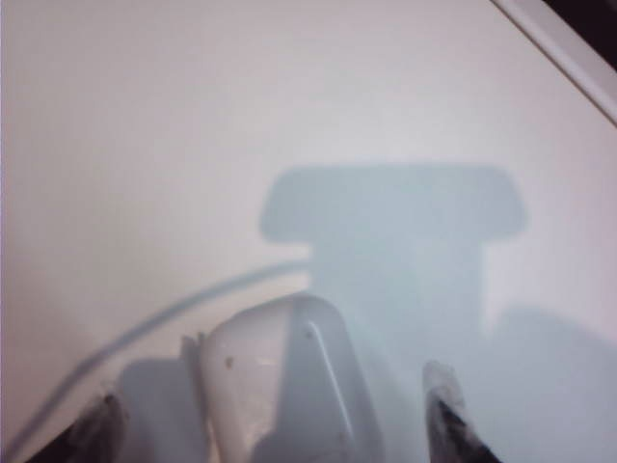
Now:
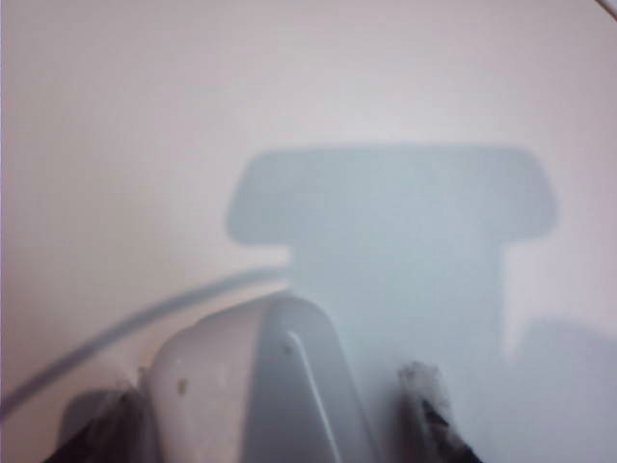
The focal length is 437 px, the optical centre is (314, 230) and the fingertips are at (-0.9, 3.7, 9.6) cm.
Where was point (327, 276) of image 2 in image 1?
[340, 273]
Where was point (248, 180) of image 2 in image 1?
[276, 193]
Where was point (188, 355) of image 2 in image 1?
[233, 338]
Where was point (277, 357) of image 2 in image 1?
[301, 341]
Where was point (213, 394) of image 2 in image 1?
[253, 368]
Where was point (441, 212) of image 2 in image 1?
[433, 222]
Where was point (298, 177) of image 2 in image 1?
[317, 191]
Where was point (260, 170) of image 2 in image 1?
[286, 184]
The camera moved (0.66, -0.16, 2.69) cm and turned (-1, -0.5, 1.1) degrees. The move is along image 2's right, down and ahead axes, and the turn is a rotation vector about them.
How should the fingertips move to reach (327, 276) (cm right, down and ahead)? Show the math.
Same point in image 1: (340, 273)
Lens distortion: small
Corrected for the turn = (340, 273) rotated by (1, 0.5, -1.1) degrees = (345, 265)
Disparity in x = 345 - 327 = 18 px
Pixels from centre = 345 - 314 = 31 px
Depth = (focal length * move right - pixels from centre * move ahead) / disparity = (437 * 0.66 - 31 * 2.69) / 18 = (288.42 - 83.39) / 18 = 205.03 / 18 = 11.4 cm
Right of the camera = (x - centre x) * depth / focal length = (327 - 314) * 11.4 / 437 = 0.3 cm
Down from the camera = (y - centre y) * depth / focal length = (276 - 230) * 11.4 / 437 = 1.2 cm
Offset = (right, down, depth) - fingertips = (0.3, 1.2, 11.4) - (-0.9, 3.7, 9.6) = (1.2, -2.5, 1.8) cm
Would closing now pinch that exact spot? no
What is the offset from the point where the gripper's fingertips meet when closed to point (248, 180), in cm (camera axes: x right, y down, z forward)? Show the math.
Same point in image 1: (276, 193)
Lens distortion: small
Corrected for the turn = (276, 193) rotated by (1, 0.5, -1.1) degrees = (279, 186)
Disparity in x = 279 - 248 = 31 px
Pixels from centre = 279 - 314 = -35 px
Depth = (focal length * move right - pixels from centre * move ahead) / disparity = (437 * 0.66 - (-35) * 2.69) / 31 = (288.42 - (-94.15)) / 31 = 382.57 / 31 = 12.3 cm
Right of the camera = (x - centre x) * depth / focal length = (248 - 314) * 12.3 / 437 = -1.9 cm
Down from the camera = (y - centre y) * depth / focal length = (180 - 230) * 12.3 / 437 = -1.4 cm
Offset = (right, down, depth) - fingertips = (-1.9, -1.4, 12.3) - (-0.9, 3.7, 9.6) = (-1.0, -5.1, 2.7) cm
Would closing now pinch that exact spot? no
